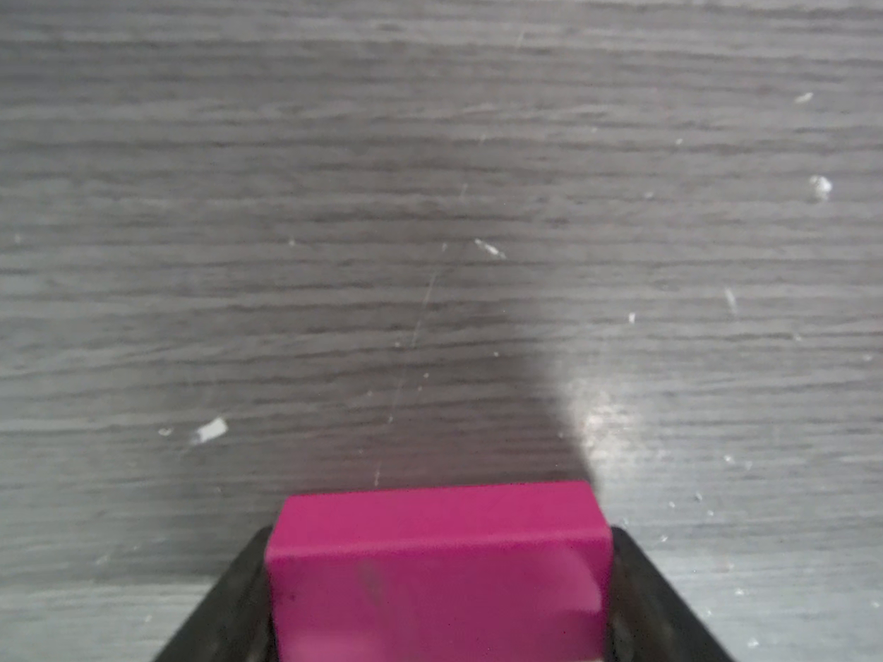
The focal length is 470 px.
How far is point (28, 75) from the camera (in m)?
0.07
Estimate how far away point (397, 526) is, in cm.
8.2
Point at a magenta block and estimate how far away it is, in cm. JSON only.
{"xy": [454, 579], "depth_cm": 7.9}
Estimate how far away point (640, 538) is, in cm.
9.8
